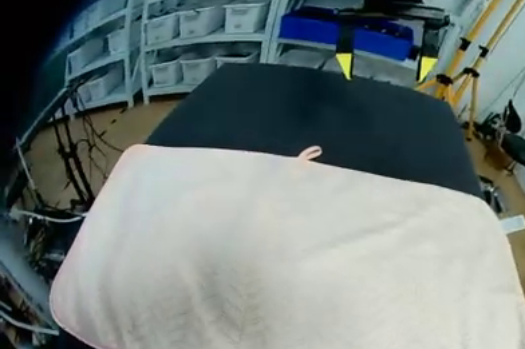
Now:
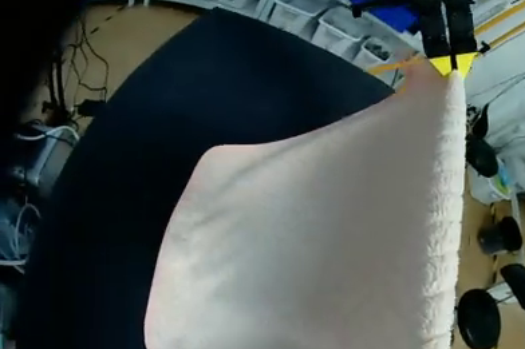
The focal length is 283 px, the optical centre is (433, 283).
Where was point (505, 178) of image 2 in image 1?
out of view
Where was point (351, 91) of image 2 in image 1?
[388, 98]
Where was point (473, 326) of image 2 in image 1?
out of view
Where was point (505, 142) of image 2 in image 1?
out of view
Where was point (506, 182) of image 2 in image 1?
out of view
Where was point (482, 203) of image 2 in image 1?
out of view
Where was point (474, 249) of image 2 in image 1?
out of view
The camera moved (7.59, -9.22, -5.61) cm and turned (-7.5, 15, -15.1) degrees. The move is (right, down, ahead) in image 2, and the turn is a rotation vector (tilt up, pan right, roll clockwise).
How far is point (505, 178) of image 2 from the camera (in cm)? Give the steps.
Match in image 1: out of view, so can't triangulate
Estimated depth ≈ 200.2 cm
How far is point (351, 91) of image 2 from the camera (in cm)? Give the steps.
Match in image 1: (388, 98)
Lens distortion: too large to triangulate
Estimated depth ≈ 52.0 cm
